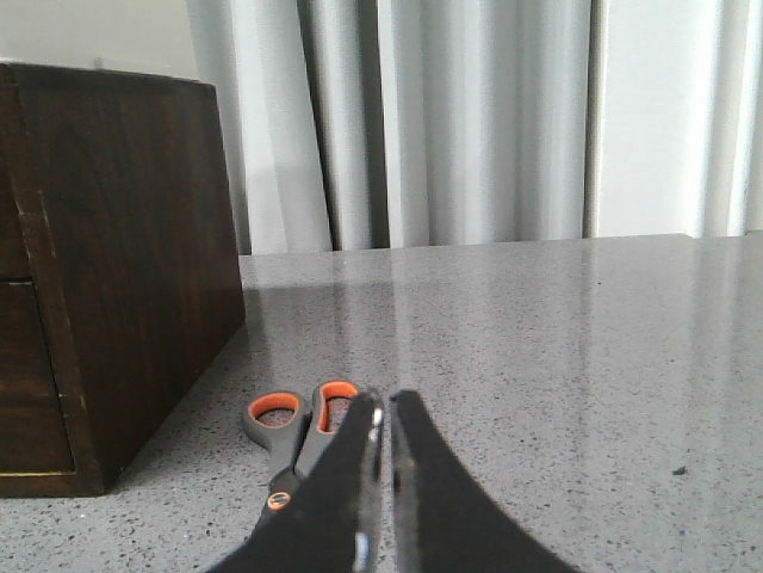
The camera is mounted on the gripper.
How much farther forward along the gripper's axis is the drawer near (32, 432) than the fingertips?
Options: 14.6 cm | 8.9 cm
14.6 cm
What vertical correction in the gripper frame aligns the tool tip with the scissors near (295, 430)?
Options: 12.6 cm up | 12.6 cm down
12.6 cm down
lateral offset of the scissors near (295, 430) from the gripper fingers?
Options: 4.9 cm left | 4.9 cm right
4.9 cm left
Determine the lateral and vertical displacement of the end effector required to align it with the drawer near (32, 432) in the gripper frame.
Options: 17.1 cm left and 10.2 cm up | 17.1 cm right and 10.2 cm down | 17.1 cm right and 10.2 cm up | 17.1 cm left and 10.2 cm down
17.1 cm left and 10.2 cm down
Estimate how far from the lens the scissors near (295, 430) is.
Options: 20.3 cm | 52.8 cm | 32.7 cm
32.7 cm
